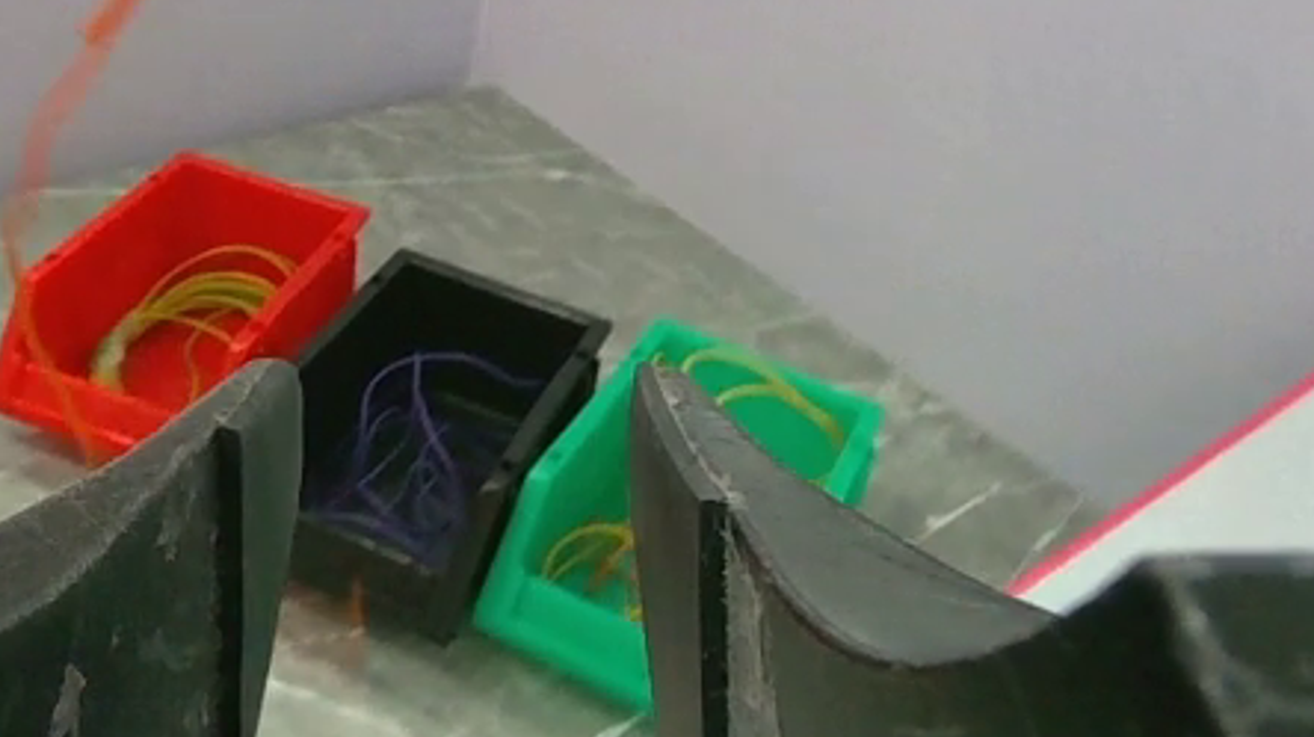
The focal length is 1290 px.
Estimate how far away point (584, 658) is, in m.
0.523
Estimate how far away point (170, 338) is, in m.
0.700
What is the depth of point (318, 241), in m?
0.707
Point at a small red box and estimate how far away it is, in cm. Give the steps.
Pixel: (205, 205)
Endpoints: (20, 418), (316, 192)
Apparent size = √((316 - 20)² + (418 - 192)²) = 372 px
Actual size ≈ 19.4 cm
Distance from the camera = focal length · actual size / apparent size = 1290 · 19.4 / 372 = 67.3 cm
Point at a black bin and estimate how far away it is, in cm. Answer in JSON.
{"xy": [448, 374], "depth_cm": 65.3}
